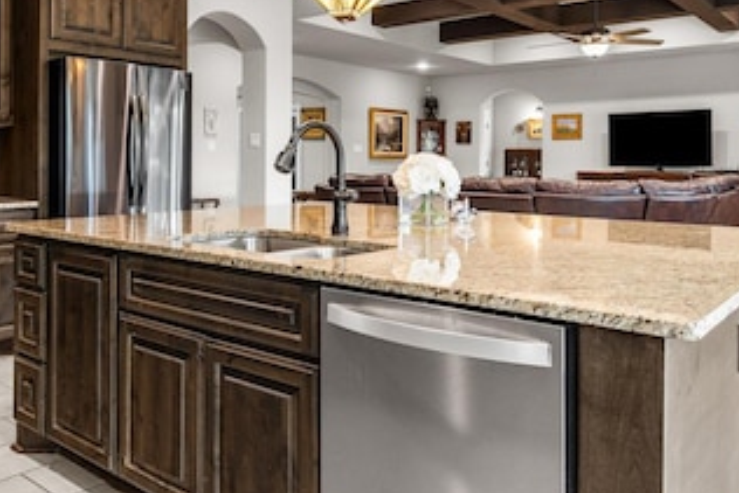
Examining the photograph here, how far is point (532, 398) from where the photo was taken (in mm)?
1361

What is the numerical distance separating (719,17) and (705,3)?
0.71 metres

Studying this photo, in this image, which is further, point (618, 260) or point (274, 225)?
point (274, 225)

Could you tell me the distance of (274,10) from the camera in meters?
5.93

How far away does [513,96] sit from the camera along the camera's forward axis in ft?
44.7

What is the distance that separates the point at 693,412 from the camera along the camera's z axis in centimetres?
138

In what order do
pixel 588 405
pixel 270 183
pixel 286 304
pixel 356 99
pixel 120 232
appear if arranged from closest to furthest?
pixel 588 405 < pixel 286 304 < pixel 120 232 < pixel 270 183 < pixel 356 99

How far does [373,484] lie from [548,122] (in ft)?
33.0

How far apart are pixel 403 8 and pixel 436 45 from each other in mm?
1799

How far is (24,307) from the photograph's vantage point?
104 inches

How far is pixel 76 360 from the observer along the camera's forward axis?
243 centimetres

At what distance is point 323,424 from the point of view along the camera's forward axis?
67.4 inches

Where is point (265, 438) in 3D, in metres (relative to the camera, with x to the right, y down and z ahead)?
(-0.26, 0.46, 1.85)

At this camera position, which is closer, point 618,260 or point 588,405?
point 588,405

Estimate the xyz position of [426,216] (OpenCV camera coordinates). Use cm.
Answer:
(20, -12, 257)

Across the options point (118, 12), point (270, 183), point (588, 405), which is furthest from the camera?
point (270, 183)

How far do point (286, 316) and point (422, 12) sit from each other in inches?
243

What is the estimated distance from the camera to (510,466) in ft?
4.64

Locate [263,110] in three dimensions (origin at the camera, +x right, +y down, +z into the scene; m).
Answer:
(-0.89, -1.14, 5.92)

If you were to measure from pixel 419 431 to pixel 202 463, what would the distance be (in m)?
0.76

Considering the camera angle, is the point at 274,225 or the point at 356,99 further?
the point at 356,99

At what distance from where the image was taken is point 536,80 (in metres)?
11.0

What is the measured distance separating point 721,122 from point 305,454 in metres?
9.36
